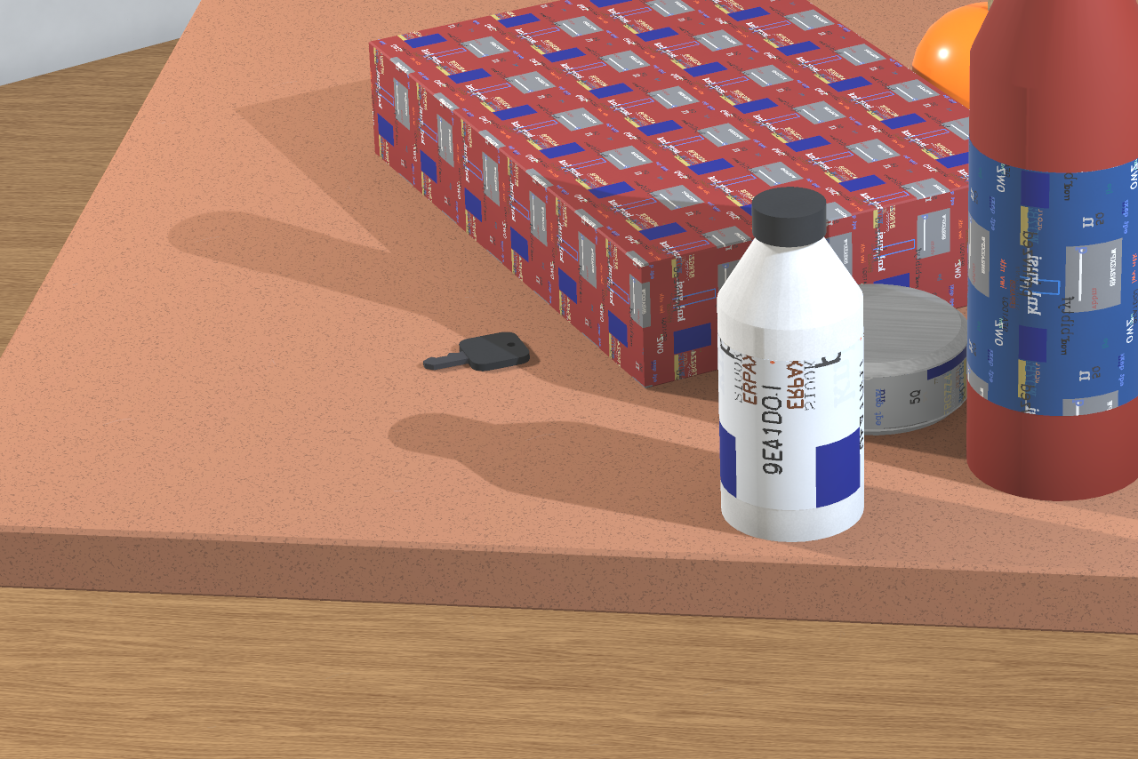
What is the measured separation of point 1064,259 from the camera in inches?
70.50

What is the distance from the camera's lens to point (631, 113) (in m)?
2.064

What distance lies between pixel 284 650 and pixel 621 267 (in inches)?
67.69

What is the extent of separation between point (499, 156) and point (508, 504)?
23.8cm

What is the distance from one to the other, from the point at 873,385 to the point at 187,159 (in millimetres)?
450

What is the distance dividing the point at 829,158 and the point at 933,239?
65mm

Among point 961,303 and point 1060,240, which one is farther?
point 961,303

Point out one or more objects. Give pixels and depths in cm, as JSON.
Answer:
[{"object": "bottle", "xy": [790, 378], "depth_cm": 178.3}]

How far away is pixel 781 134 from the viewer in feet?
6.681

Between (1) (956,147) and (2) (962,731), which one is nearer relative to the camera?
(1) (956,147)

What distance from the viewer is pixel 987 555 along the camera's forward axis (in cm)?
180.2

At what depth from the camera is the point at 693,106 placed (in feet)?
6.787

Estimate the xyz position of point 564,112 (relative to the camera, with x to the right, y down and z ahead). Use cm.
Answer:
(-0.2, -12.5, 206.7)

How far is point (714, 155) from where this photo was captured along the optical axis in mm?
2017

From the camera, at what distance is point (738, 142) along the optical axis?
203.0 centimetres

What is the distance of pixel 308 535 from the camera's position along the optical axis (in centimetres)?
183.6

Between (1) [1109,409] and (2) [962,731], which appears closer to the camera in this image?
(1) [1109,409]

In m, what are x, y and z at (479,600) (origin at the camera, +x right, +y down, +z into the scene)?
(-0.037, 0.092, 1.835)
